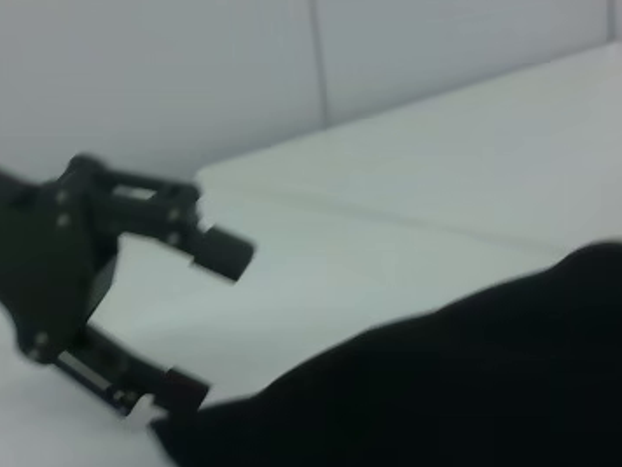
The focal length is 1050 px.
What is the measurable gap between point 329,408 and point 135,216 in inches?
4.44

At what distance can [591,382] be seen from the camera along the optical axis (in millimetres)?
433

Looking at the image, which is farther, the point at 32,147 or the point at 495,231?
the point at 32,147

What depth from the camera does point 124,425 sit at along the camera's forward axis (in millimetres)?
451

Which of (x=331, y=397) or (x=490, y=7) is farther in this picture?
(x=490, y=7)

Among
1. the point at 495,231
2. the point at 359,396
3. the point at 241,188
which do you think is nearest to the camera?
the point at 359,396

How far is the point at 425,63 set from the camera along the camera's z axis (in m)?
1.082

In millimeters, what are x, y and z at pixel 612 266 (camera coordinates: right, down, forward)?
(149, 17, 542)

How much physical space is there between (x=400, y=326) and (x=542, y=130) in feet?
1.380

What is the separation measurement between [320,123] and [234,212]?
0.921 ft

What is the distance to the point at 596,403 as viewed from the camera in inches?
16.36

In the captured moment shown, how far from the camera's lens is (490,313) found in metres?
0.507

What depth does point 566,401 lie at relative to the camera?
0.418 m

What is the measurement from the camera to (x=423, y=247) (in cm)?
63.0

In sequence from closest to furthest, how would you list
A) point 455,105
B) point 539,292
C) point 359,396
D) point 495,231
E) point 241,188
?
point 359,396
point 539,292
point 495,231
point 241,188
point 455,105

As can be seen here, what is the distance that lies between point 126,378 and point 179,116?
53.5 centimetres

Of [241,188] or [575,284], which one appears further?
[241,188]

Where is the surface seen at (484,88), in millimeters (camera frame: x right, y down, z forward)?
(175, -147, 1097)

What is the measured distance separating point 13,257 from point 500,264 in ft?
0.928

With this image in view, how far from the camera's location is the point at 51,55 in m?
0.865

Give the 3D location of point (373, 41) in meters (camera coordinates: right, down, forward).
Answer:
(0.059, -0.186, 1.041)

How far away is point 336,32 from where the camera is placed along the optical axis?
3.331 ft

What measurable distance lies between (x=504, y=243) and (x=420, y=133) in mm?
335
